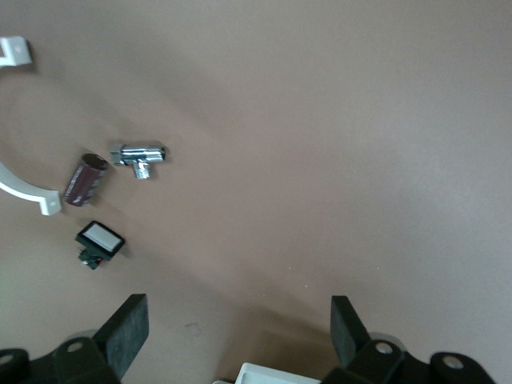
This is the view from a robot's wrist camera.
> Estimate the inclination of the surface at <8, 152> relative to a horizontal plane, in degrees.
0
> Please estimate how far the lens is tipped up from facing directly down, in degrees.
22
